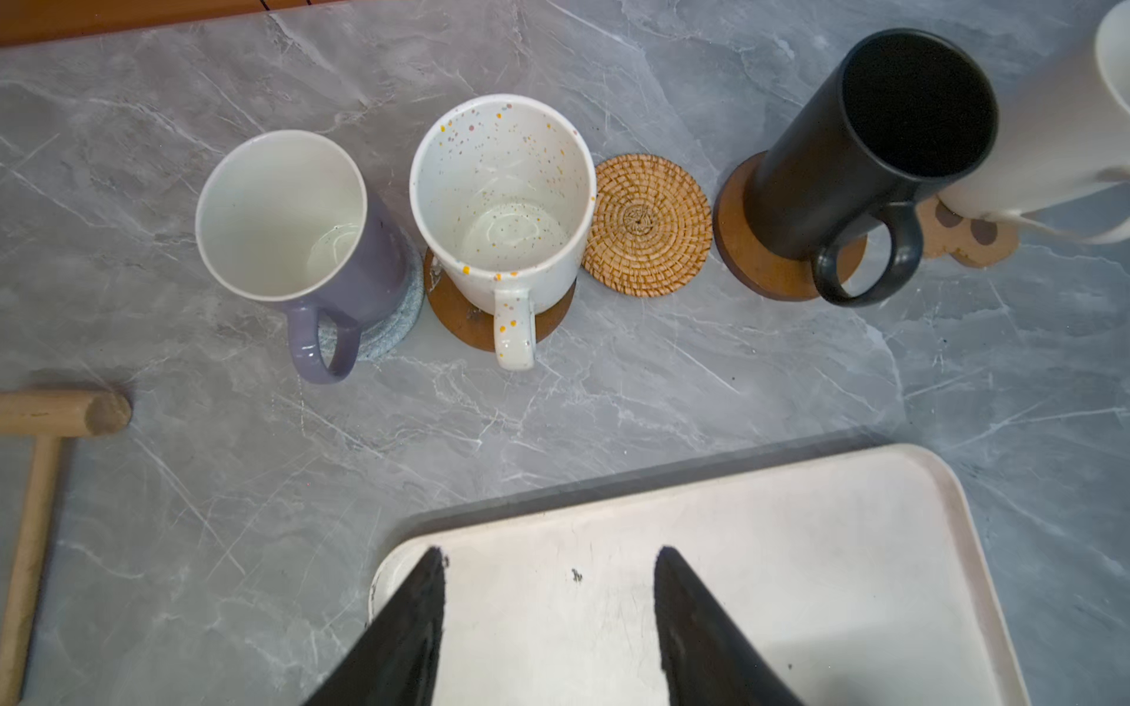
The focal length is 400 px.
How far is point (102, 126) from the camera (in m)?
0.313
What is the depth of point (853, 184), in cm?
20.7
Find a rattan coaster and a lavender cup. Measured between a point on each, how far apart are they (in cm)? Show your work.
Rattan coaster: at (648, 225), depth ≈ 29.6 cm
Lavender cup: at (292, 245), depth ≈ 26.5 cm
Offset across the image ≈ 24.6 cm
Depth offset = 29.6 - 26.5 = 3.1 cm
Straight-line distance = √(offset across the image² + depth offset²) = √(24.6² + 3.1²) = 24.8 cm
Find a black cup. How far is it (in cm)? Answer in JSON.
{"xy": [869, 154], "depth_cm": 19.1}
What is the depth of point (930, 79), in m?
0.213
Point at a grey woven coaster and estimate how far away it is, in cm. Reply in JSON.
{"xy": [392, 330], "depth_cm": 27.9}
